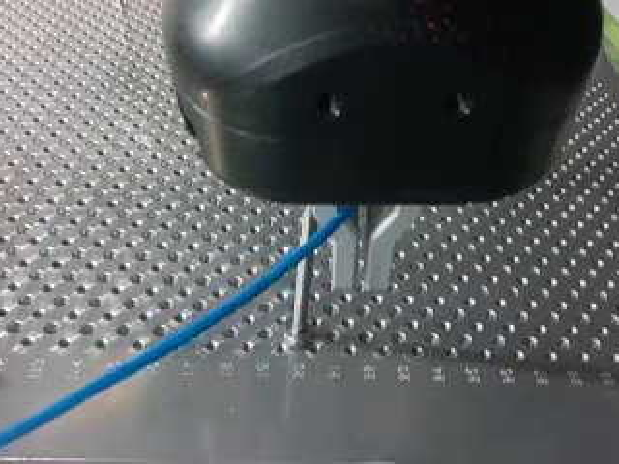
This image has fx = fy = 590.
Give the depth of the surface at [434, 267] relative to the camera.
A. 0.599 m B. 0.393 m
B

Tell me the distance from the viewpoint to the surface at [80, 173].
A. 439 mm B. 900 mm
A

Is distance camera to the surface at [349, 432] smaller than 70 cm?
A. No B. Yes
B

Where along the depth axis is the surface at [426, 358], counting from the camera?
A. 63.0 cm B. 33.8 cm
B

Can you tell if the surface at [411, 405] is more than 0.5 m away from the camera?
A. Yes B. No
B

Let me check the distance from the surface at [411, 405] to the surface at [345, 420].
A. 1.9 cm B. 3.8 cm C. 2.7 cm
B

